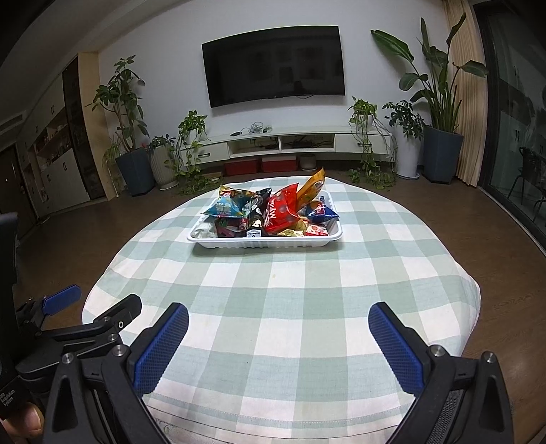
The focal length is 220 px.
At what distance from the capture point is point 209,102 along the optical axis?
1.923m

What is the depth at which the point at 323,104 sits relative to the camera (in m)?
1.878

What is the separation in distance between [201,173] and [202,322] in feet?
6.707

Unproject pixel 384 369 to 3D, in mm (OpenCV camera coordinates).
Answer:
(119, 154, 171)

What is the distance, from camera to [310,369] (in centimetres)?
18.9

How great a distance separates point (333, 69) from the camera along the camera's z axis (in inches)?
65.06

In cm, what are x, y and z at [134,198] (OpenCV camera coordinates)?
(-156.9, -29.8, 212.3)

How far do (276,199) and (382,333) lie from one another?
335 mm

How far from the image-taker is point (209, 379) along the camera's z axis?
18.5 cm

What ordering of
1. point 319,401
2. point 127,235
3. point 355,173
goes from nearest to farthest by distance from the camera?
1. point 319,401
2. point 127,235
3. point 355,173

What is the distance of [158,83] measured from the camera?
5.921ft

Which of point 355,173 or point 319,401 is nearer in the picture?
point 319,401

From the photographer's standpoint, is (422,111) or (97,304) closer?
(97,304)

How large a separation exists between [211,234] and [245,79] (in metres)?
1.988

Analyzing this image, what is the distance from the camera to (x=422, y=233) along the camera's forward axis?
364mm

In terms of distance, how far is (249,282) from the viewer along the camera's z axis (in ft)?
1.028

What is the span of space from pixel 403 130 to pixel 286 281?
6.442ft
